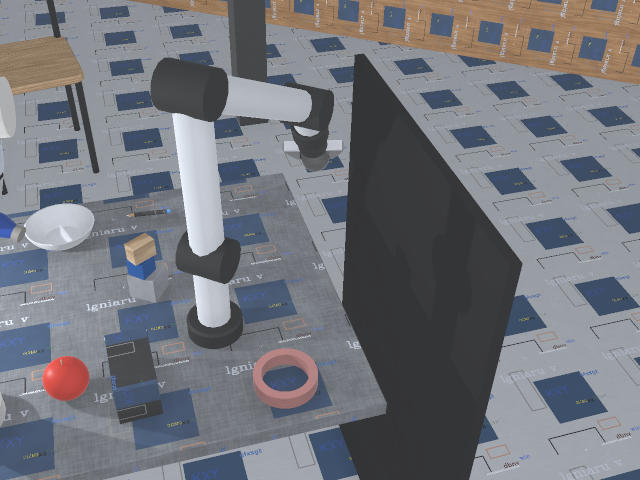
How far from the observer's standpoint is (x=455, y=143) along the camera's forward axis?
138.60 inches

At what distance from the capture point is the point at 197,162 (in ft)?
3.438

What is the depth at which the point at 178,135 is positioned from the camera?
40.48 inches

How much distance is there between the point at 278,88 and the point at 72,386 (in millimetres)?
549

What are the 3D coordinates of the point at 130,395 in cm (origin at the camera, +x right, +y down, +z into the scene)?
(-27.7, 22.7, 111.5)

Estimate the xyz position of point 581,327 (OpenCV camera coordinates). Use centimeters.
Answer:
(89.7, 30.0, 262.0)

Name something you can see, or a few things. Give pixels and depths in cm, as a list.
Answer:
- box (133, 375): 112.5 cm
- block (140, 249): 128.7 cm

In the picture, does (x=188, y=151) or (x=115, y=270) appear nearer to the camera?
(x=188, y=151)

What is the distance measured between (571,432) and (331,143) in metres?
1.318

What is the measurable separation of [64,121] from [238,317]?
2658 mm

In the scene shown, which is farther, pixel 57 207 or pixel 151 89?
pixel 57 207

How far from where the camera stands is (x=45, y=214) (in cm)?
149.5

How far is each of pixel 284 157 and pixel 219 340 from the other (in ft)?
7.276

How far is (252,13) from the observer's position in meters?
3.271

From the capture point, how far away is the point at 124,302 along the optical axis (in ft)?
4.426

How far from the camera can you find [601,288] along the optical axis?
277.5 centimetres

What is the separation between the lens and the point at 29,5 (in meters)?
4.651
